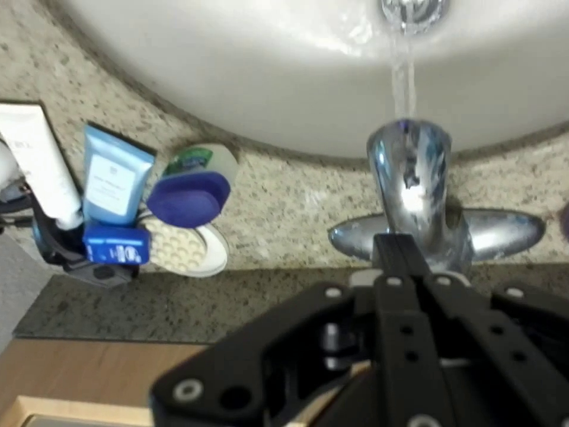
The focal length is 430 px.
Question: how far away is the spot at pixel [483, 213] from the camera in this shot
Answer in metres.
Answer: 0.304 m.

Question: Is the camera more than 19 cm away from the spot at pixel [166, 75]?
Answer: yes

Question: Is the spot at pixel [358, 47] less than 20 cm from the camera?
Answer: no

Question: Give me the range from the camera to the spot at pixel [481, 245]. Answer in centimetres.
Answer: 31.0 cm from the camera.

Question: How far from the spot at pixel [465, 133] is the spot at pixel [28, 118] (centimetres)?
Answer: The distance is about 30.7 cm.

